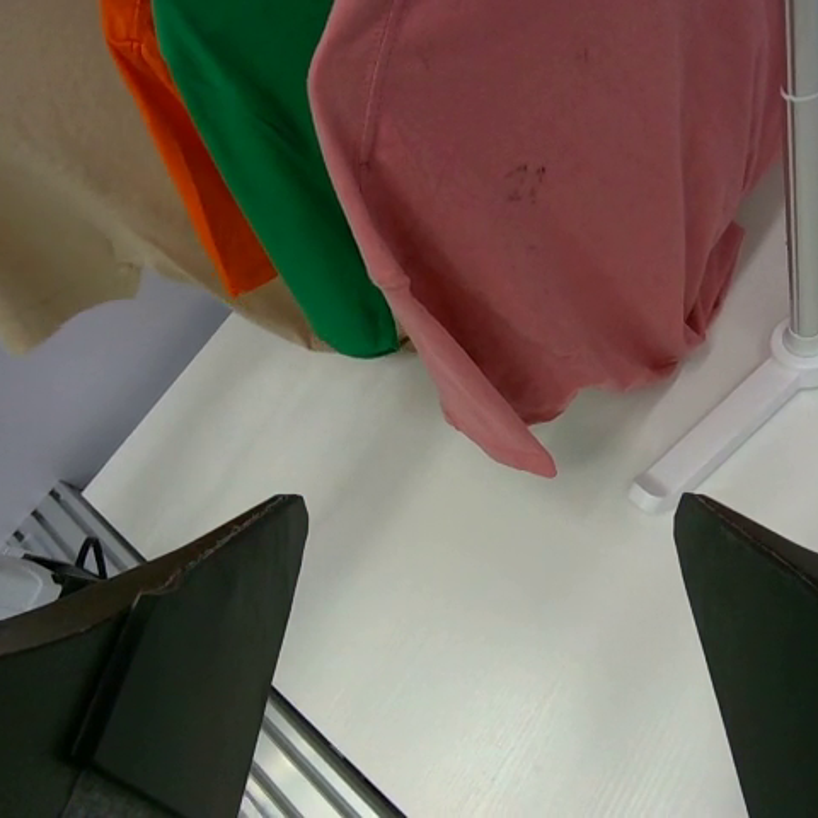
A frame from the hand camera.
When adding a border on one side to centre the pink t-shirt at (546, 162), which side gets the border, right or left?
right

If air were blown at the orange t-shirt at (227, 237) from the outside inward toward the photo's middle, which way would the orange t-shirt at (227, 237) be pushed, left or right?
right

